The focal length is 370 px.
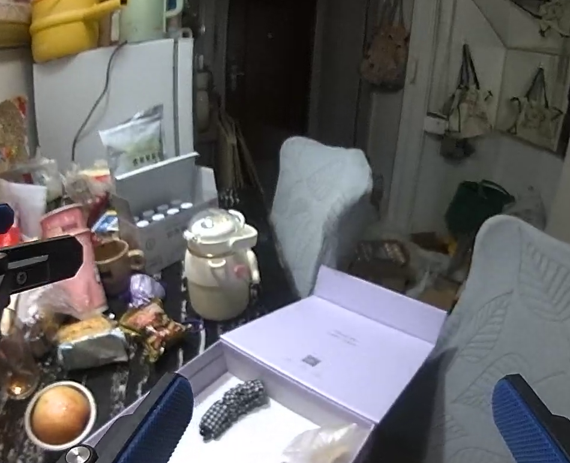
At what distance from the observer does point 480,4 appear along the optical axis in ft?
5.189

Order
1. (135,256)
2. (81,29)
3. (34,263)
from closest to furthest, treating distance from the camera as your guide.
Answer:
1. (34,263)
2. (135,256)
3. (81,29)

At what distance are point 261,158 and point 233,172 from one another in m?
2.770

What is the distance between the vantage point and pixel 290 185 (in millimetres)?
886

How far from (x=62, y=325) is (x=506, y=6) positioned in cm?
244.3

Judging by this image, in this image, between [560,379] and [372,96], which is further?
[372,96]

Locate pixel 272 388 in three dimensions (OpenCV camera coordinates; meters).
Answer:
(-0.019, 0.188, 0.417)

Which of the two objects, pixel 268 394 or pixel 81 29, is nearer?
pixel 268 394

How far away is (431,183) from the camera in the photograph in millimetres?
2028

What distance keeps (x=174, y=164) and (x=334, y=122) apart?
2.984 m

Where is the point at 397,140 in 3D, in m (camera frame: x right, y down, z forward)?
(0.621, -0.526, 1.985)

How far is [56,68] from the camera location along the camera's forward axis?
33.93 inches

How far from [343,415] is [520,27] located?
7.759 feet

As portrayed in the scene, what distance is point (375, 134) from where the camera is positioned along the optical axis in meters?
2.346

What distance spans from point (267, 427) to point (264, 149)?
3.642 metres

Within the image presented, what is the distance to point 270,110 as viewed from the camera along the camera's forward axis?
149.16 inches

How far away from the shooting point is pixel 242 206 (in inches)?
39.66

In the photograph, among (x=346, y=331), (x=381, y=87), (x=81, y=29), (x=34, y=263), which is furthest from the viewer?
(x=381, y=87)

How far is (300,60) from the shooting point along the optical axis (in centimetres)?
360.5

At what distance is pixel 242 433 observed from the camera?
378mm

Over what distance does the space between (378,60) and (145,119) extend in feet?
5.772

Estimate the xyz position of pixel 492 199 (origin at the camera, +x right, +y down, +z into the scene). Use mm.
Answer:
(1150, -203, 1838)

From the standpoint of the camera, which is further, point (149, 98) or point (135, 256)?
point (149, 98)
